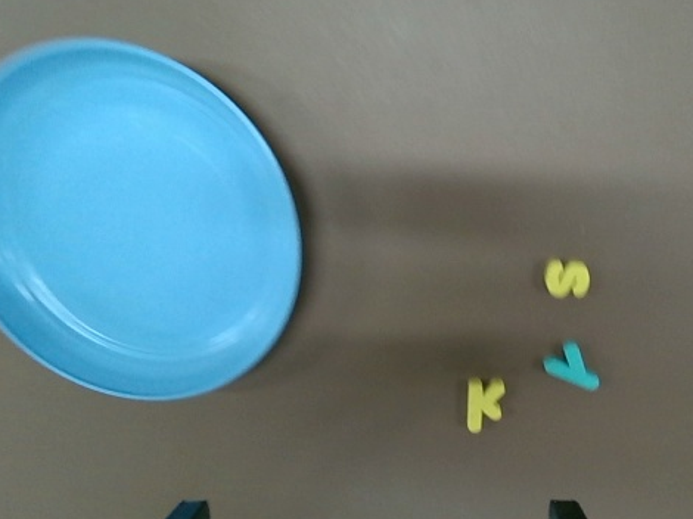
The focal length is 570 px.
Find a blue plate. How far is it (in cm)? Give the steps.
Location: (123, 220)
Opposite edges: (122, 43), (122, 395)
Apparent size = 395 - 43 = 352 px
Actual size: about 19.8 cm
Distance from the camera = focal length * actual size / apparent size = 570 * 19.8 / 352 = 32.1 cm
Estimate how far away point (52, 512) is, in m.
0.400
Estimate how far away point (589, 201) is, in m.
0.317
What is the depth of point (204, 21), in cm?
29.6
